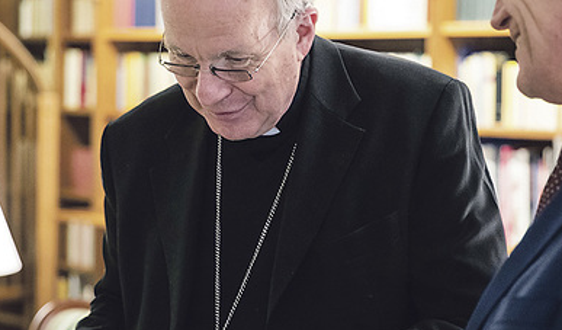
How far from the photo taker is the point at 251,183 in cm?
160

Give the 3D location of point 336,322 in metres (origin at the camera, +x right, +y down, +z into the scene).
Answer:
(0.09, 0.24, 1.48)

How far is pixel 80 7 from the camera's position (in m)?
5.19

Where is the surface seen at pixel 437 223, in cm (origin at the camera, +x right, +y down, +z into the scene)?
(24, 9, 144)

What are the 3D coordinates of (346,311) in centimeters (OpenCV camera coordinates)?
(10, 23, 147)

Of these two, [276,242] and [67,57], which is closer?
[276,242]

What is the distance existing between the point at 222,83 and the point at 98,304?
51 cm

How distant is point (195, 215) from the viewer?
5.14 feet

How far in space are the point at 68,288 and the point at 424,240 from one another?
4118 mm

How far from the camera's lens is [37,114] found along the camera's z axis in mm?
5514

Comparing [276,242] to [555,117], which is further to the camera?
[555,117]

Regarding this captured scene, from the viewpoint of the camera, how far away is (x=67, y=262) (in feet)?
17.2

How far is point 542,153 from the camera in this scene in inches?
152

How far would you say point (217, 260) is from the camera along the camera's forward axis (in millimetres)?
1567

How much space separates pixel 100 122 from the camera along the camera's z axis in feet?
16.2

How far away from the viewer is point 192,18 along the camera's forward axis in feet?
4.47

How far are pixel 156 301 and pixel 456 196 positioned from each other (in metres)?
0.52

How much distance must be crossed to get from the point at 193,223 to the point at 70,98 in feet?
12.7

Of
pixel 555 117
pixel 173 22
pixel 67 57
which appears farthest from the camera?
pixel 67 57

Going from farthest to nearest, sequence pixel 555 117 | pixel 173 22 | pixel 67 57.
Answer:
pixel 67 57 > pixel 555 117 > pixel 173 22

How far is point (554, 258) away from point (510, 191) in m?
2.99

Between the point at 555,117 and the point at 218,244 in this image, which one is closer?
the point at 218,244

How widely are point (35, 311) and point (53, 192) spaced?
0.71 meters
